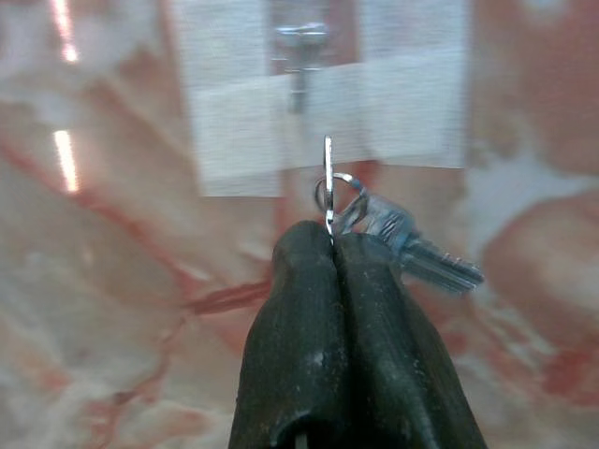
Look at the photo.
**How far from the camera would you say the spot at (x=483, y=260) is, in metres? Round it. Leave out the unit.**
0.15

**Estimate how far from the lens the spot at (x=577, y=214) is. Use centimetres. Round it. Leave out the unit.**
14

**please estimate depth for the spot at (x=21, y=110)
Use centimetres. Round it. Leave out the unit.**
16

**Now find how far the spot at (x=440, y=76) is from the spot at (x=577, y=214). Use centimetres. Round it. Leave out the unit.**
7

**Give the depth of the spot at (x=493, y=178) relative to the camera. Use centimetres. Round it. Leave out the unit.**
14

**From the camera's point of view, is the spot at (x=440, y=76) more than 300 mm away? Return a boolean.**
False

